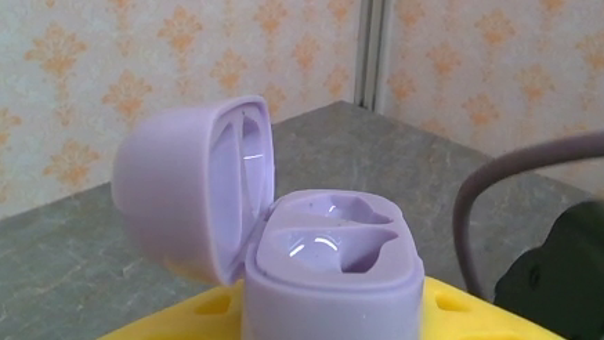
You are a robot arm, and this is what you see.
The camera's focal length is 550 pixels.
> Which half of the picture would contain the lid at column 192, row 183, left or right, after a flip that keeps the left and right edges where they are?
Left
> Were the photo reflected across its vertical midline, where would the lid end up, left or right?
Right
